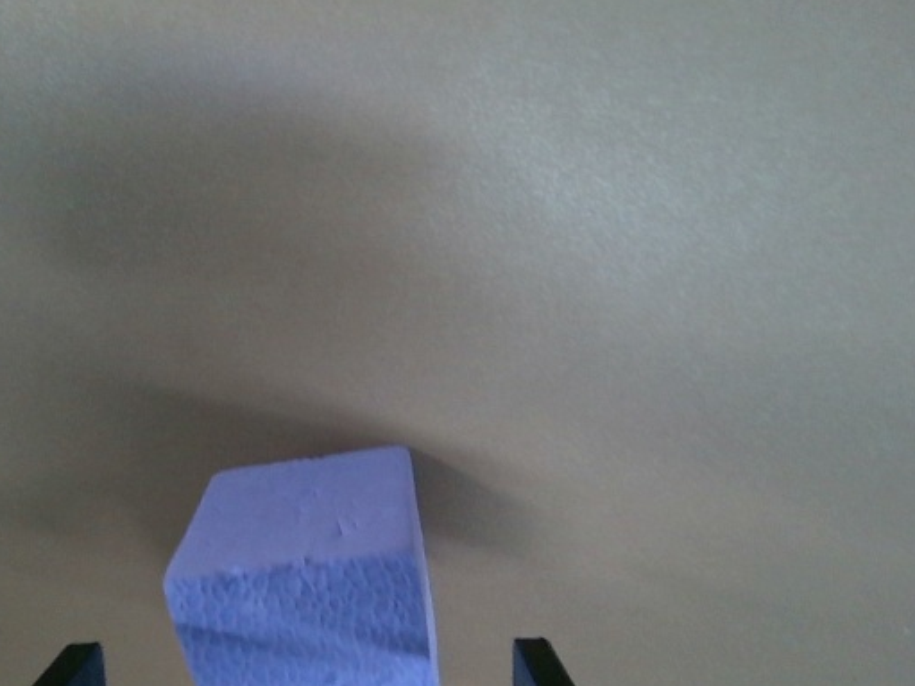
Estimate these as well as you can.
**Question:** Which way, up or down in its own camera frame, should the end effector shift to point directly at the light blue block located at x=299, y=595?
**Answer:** up

